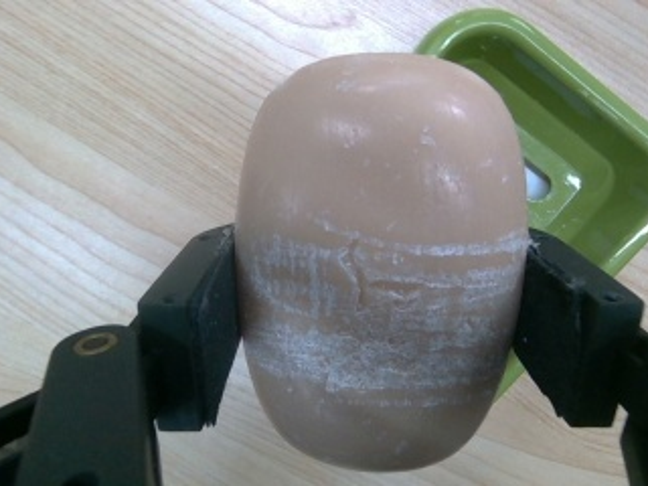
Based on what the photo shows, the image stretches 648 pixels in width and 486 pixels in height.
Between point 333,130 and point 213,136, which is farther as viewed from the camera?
point 213,136

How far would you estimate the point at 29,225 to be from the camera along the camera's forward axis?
188mm

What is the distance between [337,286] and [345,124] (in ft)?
0.091

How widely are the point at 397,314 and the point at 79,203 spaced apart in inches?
6.19

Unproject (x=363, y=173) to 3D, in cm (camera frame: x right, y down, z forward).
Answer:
(0.7, -1.2, 7.3)

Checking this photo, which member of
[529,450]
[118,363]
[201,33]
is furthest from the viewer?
[529,450]

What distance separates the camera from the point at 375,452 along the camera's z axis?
0.284 feet

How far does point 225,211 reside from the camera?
0.585 ft

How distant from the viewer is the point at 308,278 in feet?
0.260

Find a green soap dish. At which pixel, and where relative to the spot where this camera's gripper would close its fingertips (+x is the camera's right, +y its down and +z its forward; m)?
(616, 173), offset (0.083, -0.032, 0.030)

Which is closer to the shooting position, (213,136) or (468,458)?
(213,136)

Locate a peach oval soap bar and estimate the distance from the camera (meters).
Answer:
(383, 252), 0.075 meters

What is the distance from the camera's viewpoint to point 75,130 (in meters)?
0.177

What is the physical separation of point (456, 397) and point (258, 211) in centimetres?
5.2

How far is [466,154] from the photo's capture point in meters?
0.073

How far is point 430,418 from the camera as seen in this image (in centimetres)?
8.4

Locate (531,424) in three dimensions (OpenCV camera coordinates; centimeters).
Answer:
(9.0, 7.9, 18.5)

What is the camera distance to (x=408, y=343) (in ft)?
0.263

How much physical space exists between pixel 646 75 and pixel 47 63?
0.728 ft
